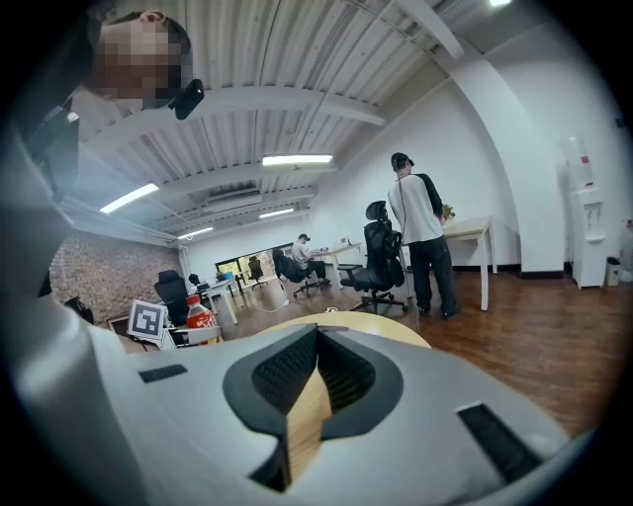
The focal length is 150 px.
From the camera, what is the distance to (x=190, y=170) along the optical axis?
2054 millimetres

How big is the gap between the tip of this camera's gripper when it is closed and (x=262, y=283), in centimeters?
577.7

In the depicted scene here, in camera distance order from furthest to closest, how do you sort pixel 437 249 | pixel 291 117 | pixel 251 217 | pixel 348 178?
pixel 251 217
pixel 348 178
pixel 291 117
pixel 437 249

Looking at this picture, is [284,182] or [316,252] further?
[284,182]

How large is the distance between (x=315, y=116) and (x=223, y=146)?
1.557 meters

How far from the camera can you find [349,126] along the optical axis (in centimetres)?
232.7

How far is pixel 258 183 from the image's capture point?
3.579 m

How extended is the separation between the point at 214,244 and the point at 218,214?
1071 millimetres

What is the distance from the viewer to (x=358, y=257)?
13.209 ft

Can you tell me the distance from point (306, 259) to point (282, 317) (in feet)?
3.968

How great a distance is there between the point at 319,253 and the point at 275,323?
1.573 meters

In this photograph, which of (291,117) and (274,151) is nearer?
(291,117)

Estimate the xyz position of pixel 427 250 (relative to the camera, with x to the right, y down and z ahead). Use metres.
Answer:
(0.906, 0.010, 1.067)

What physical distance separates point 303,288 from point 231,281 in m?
1.517

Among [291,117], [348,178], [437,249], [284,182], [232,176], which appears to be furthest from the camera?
[284,182]

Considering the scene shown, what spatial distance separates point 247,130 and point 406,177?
2302 millimetres

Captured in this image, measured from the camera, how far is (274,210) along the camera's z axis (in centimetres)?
503.7

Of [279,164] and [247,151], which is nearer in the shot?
[247,151]

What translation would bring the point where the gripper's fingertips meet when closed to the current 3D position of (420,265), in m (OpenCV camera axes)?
(0.948, 0.093, 1.094)

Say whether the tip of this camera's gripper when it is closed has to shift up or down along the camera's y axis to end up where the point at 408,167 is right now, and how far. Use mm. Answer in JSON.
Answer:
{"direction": "up", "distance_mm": 763}

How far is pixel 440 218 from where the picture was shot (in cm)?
102.3

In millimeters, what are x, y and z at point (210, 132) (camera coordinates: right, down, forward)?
(-1537, -1668, 1527)

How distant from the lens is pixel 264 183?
3.672 metres

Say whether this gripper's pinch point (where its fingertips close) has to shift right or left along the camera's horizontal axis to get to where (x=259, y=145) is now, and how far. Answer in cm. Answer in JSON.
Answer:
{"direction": "left", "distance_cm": 102.0}

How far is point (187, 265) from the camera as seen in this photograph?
426.6 centimetres

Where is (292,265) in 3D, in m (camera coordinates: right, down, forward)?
(-0.463, 0.292, 2.678)

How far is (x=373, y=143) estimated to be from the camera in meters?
2.381
